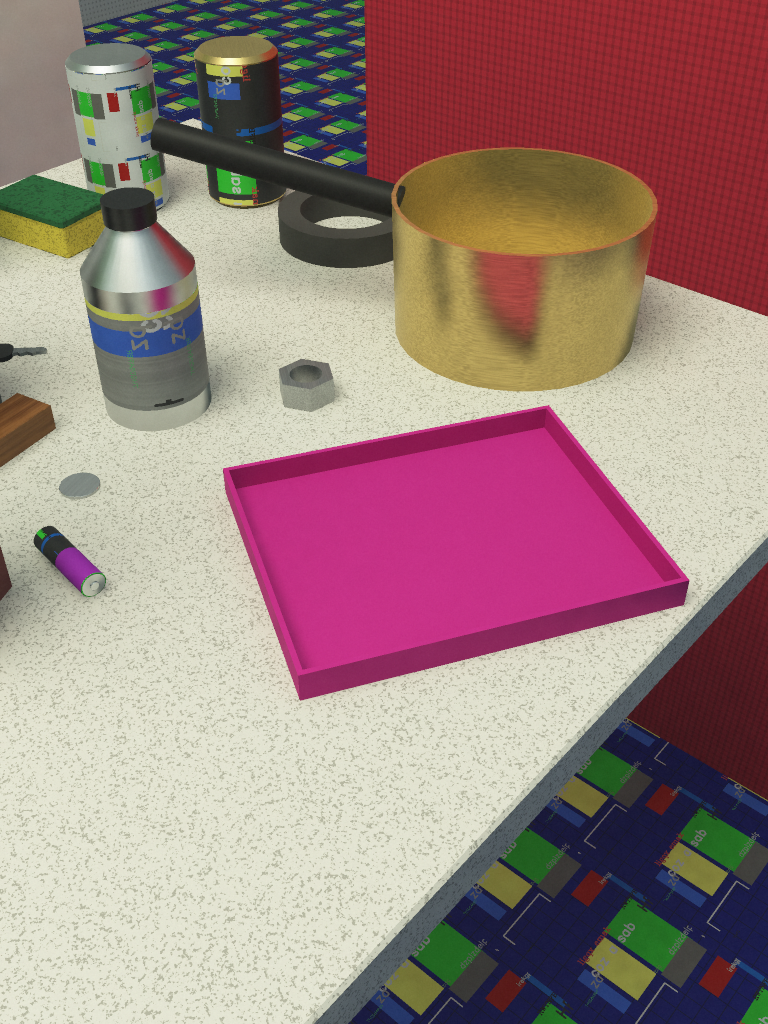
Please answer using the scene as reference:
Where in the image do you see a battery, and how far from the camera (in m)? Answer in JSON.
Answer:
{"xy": [69, 561], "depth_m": 0.567}

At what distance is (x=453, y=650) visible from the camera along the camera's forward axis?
0.52m

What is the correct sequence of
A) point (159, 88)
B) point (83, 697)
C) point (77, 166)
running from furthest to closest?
point (159, 88) > point (77, 166) > point (83, 697)

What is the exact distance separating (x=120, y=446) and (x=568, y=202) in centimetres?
36.3

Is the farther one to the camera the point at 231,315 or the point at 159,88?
the point at 159,88

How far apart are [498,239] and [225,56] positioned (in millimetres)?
258

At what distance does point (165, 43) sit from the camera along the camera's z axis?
3903 mm

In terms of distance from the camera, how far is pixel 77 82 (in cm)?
85.2

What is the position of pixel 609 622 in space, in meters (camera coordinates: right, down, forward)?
(0.111, 0.054, 0.549)

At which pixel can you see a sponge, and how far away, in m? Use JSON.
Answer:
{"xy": [50, 215], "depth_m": 0.850}

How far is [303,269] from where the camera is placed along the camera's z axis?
0.85 m

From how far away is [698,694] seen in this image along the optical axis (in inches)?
55.32

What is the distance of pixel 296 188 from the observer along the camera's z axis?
2.434ft

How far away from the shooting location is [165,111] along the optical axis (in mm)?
3372

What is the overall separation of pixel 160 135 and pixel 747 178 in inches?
22.41

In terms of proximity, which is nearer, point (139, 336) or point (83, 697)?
point (83, 697)

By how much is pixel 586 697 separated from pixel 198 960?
206mm

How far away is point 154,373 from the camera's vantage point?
2.149ft

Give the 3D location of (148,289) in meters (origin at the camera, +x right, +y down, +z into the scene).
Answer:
(-0.132, -0.124, 0.623)
